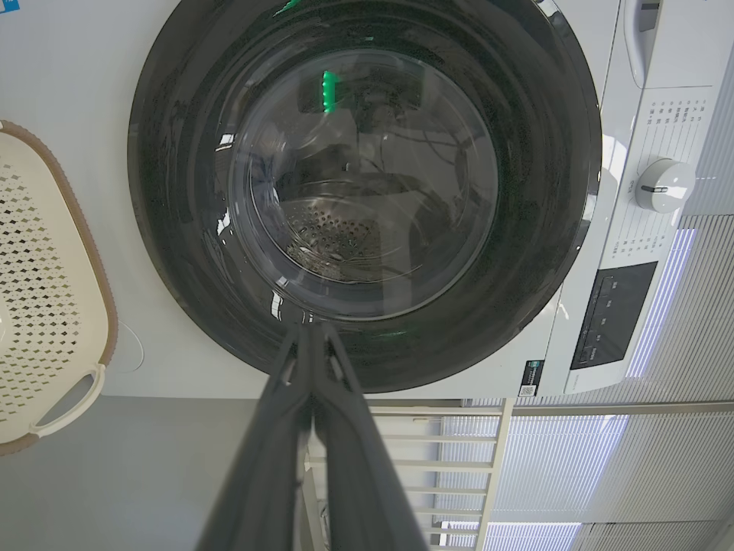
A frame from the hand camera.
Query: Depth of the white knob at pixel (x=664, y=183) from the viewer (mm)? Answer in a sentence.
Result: The z-distance from the camera to the white knob at pixel (x=664, y=183) is 401 millimetres.
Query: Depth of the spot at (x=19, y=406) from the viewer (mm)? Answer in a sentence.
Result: The z-distance from the camera to the spot at (x=19, y=406) is 334 millimetres.
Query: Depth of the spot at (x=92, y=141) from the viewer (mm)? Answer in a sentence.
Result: The z-distance from the camera to the spot at (x=92, y=141) is 369 millimetres.
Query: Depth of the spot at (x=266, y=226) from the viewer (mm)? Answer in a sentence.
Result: The z-distance from the camera to the spot at (x=266, y=226) is 445 millimetres.
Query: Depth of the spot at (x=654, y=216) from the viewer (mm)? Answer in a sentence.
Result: The z-distance from the camera to the spot at (x=654, y=216) is 437 millimetres.
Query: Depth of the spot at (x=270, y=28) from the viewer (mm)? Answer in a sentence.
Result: The z-distance from the camera to the spot at (x=270, y=28) is 317 millimetres.
